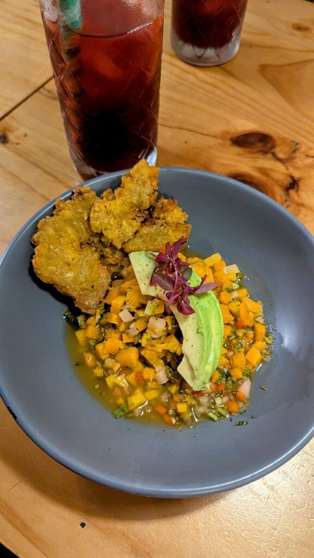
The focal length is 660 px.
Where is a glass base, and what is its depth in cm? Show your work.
Pixel: (94, 173)
Edge pixels: (75, 169), (156, 158)
Size in the image = sqrt((156 - 75)^2 + (169 - 158)^2) = 82 px
True size: about 6.3 cm
Depth = focal length * true size / size in the image = 660 * 6.3 / 82 = 50.7 cm
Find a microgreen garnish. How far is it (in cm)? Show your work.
Pixel: (176, 278)
Edge pixels: (165, 246), (192, 313)
Size in the image = sqrt((192 - 165)^2 + (313 - 246)^2) = 72 px
True size: about 4.6 cm
Depth = focal length * true size / size in the image = 660 * 4.6 / 72 = 42.2 cm
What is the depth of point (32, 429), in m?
0.38
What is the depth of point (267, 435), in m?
0.40
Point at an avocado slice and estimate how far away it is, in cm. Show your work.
Pixel: (189, 325)
Edge pixels: (146, 252), (214, 371)
Size in the image = sqrt((214 - 146)^2 + (371 - 252)^2) = 137 px
True size: about 8.7 cm
Depth = focal length * true size / size in the image = 660 * 8.7 / 137 = 41.9 cm
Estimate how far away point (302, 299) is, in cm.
44.8
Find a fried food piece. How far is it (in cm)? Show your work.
Pixel: (72, 252)
Edge pixels: (63, 200), (82, 310)
Size in the image = sqrt((82 - 63)^2 + (310 - 200)^2) = 112 px
True size: about 7.4 cm
Depth = focal length * true size / size in the image = 660 * 7.4 / 112 = 43.6 cm
